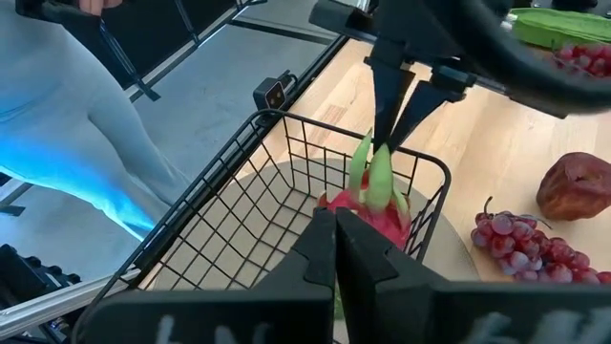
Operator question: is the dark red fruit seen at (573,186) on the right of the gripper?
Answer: Yes
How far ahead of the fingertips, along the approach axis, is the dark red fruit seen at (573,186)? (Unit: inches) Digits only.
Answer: 7.3
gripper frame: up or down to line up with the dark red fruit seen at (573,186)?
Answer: down
